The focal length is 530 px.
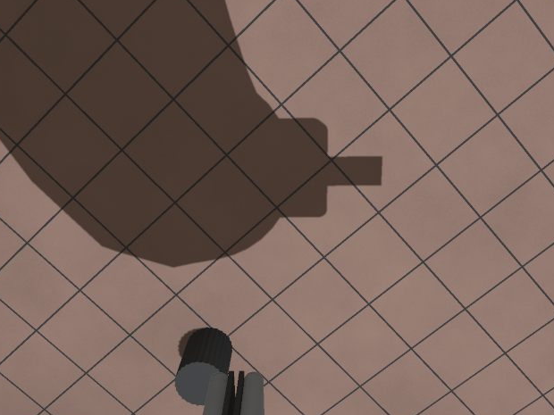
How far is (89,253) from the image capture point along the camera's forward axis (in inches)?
9.92

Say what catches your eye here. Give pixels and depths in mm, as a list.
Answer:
- cap (202,363): 234 mm

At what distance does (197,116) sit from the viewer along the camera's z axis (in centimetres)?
23.2

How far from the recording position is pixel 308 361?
26.7cm

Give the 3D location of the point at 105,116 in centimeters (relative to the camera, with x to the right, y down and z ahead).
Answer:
(-7.5, -4.0, 23.3)

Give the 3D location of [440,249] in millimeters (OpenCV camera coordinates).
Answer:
(77, 20, 248)

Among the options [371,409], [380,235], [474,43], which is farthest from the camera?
[371,409]

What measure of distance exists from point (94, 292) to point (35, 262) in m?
0.03

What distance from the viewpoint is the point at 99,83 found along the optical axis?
9.00 inches

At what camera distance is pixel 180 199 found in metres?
0.24

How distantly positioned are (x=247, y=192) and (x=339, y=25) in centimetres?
8.2

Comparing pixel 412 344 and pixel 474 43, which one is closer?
pixel 474 43

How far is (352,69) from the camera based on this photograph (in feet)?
0.74

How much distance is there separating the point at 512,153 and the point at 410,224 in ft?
0.18

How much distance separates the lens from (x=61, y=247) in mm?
251

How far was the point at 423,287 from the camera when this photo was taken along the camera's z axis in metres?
0.25

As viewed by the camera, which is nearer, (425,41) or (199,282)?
(425,41)

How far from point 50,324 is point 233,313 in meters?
0.09
